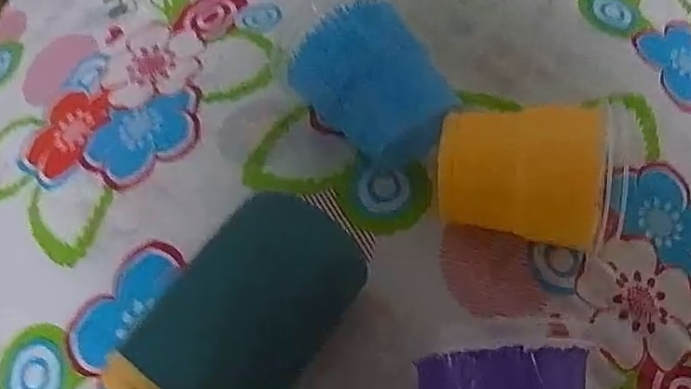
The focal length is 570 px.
Query: Which side of the image would the dark teal cup near 242,316 move toward on its way to the orange cup near 522,176, the left or the right?
Result: Right.
Query: Take the blue cup near 368,83 as the reference point: in the frame, is the orange cup near 522,176 up or down from it?
Result: Down.
Query: Someone wants to drag the blue cup near 368,83 to the orange cup near 522,176. Do they drag it right or left in the picture?
Result: Right.
Query: The orange cup near 522,176 narrower than 0.04 metres? True or false?
Result: False.
